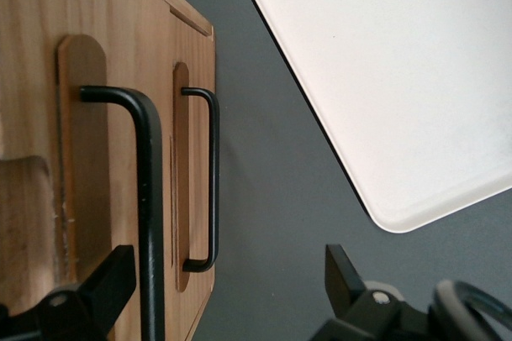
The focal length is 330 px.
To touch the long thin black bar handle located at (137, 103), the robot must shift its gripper 0.035 m to the left, 0.070 m up and 0.016 m back.
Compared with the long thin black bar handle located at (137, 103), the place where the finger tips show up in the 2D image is lower.
